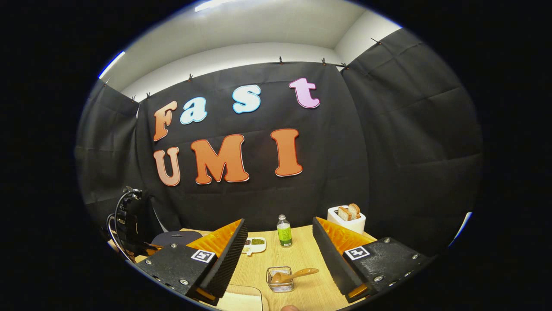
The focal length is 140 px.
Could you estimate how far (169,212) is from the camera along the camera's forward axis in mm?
709

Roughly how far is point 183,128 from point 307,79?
93.7 centimetres

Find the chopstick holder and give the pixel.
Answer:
(280, 279)

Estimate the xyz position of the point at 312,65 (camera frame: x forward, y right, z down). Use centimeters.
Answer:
(86.2, 28.4, -84.3)

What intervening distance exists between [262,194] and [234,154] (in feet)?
0.963

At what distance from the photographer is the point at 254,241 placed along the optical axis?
1.989ft

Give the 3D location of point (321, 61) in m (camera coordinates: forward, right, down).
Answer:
(0.953, 0.405, -1.016)

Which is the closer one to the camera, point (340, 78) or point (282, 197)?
point (282, 197)

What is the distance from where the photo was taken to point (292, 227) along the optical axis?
74.7 centimetres

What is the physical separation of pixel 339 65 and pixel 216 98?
45.58 inches

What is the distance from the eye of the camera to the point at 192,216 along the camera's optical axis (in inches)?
28.61

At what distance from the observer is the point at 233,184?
0.747 metres

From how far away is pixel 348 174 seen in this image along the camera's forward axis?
0.778 metres

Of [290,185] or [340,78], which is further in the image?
[340,78]

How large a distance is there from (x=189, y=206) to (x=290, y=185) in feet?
2.244

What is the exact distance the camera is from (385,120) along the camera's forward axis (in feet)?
2.115

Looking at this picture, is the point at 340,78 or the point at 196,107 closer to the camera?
the point at 196,107

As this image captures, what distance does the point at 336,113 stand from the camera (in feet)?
2.666
